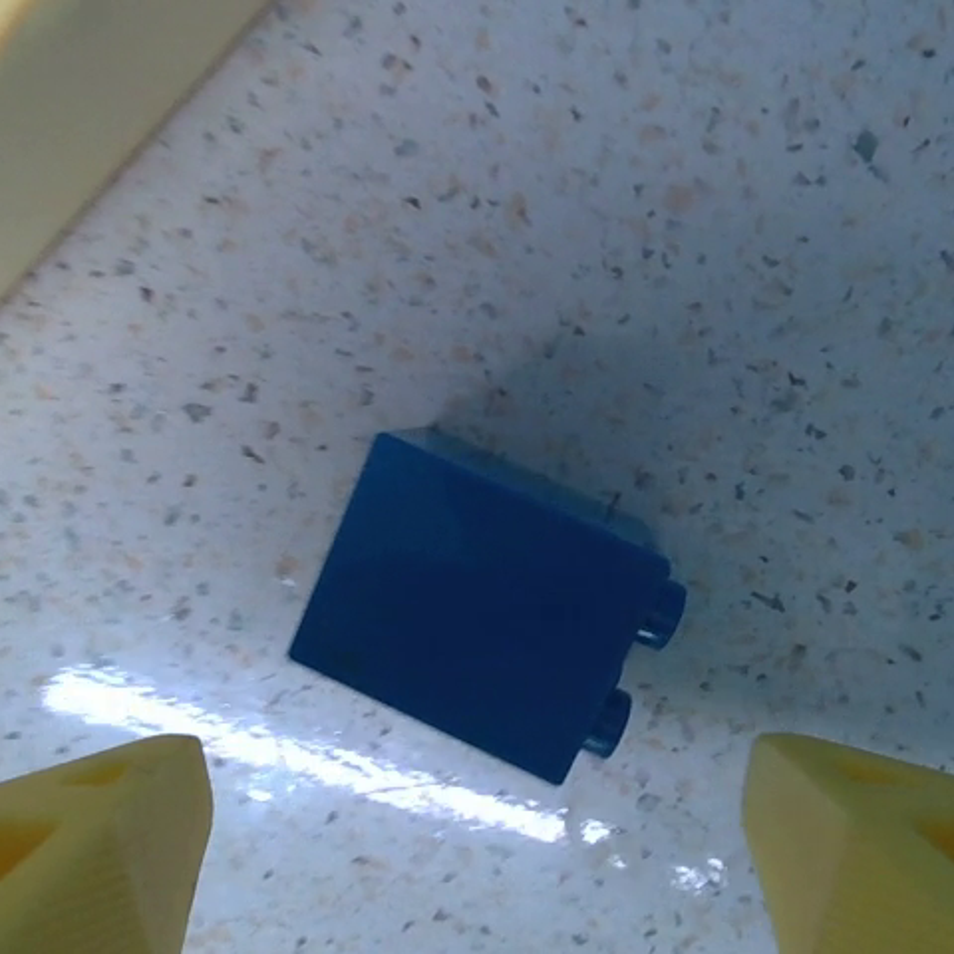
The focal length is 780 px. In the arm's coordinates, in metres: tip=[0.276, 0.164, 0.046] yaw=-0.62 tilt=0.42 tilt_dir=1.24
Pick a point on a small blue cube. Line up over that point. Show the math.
Small blue cube: at (485, 597)
Going straight down, the gripper lands at: (479, 760)
Error right in the image ~ 0.001 m
Error up in the image ~ 0.021 m
Image right, in the arm's axes = (cos(yaw), sin(yaw)) = (cos(-0.62), sin(-0.62)) = (0.814, -0.581)
Image up, in the arm's axes = (-sin(yaw), cos(yaw)) = (0.581, 0.814)
Move = error right * image right + error up * image up = 0.001 * (0.814, -0.581) + 0.021 * (0.581, 0.814) = (0.013, 0.017) m
New position = tip + move = (0.276, 0.164) + (0.013, 0.017) = (0.289, 0.181) m
Distance to move = sqrt(0.013**2 + 0.017**2) = 0.021 m
Lined up to begin with (within 0.02 m)? 0.021 >= 0.02, so no
